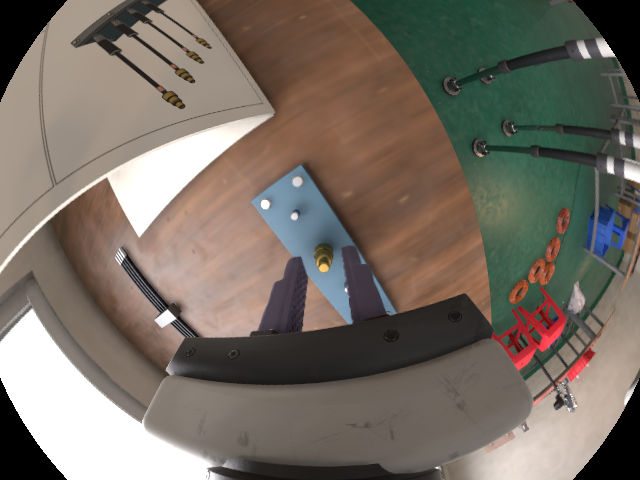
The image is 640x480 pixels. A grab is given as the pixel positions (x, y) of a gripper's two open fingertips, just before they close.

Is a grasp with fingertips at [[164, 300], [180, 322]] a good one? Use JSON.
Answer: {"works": true}

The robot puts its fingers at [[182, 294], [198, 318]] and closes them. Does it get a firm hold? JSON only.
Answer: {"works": false, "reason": "misses"}

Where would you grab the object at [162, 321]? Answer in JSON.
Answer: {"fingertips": [[158, 303], [179, 324]]}

